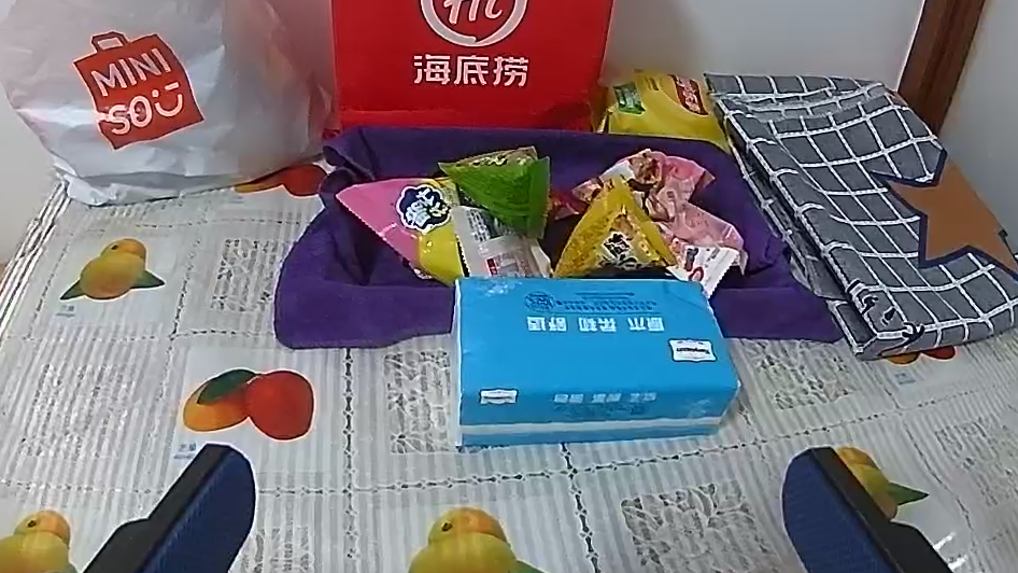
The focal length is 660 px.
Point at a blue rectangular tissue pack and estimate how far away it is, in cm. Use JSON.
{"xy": [590, 376], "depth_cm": 34.4}
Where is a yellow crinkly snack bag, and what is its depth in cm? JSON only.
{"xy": [654, 107], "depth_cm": 61.3}
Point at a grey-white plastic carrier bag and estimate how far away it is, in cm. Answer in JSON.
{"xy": [127, 37], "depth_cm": 40.4}
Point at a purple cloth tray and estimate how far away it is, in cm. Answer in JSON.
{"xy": [331, 295], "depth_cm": 40.1}
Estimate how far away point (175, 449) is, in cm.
34.1
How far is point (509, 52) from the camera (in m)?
0.528
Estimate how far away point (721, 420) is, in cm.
39.8
